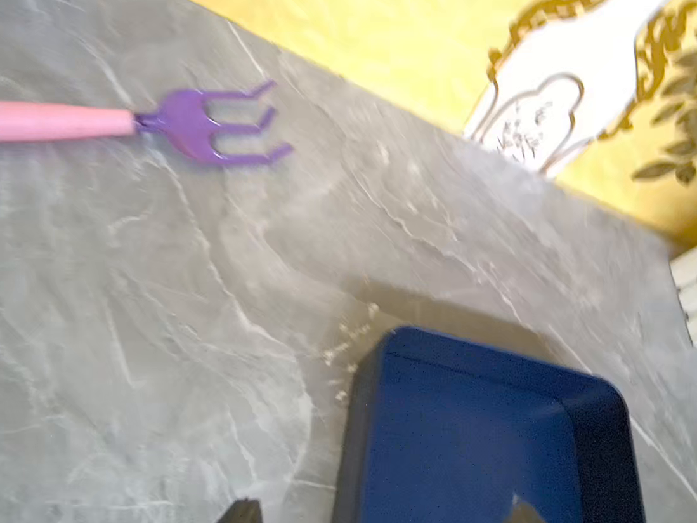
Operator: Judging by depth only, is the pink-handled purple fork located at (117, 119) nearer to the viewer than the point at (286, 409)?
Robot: no
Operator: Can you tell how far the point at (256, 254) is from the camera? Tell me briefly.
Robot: Around 0.328 metres.
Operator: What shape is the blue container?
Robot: It is roughly square with rounded corners.
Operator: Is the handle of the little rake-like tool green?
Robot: No, the handle of the little rake-like tool is pink.
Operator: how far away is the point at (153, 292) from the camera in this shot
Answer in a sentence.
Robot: The depth is 0.296 metres.
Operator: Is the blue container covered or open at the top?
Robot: It is open at the top, with no lid on it.
